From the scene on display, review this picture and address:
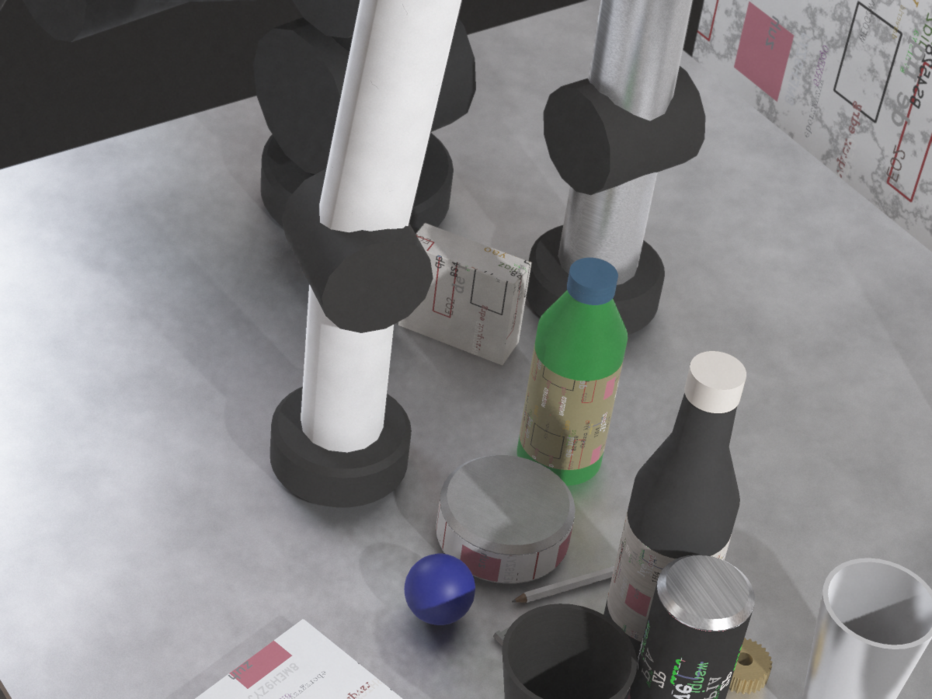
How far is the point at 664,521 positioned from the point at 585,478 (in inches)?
8.42

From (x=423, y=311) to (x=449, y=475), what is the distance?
169 mm

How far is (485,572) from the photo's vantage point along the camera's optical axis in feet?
3.93

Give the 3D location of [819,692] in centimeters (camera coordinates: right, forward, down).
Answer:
(20.3, 111.8, 19.7)

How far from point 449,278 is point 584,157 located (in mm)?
124

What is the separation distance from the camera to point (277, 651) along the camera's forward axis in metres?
1.13

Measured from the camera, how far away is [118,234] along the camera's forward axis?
142.0 cm

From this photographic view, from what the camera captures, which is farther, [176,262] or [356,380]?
[176,262]

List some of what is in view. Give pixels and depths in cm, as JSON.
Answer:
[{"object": "ball", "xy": [439, 589], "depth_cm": 114.9}]

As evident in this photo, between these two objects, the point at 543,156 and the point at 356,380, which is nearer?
the point at 356,380

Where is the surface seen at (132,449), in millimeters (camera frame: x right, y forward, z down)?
(-216, 1260, 65)

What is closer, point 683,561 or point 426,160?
point 683,561

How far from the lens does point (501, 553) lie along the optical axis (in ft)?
3.88

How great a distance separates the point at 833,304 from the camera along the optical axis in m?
1.44

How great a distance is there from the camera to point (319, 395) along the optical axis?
47.35 inches

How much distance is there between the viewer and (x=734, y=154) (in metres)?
1.57

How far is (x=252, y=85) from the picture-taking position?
3044 millimetres

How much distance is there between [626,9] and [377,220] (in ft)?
0.79
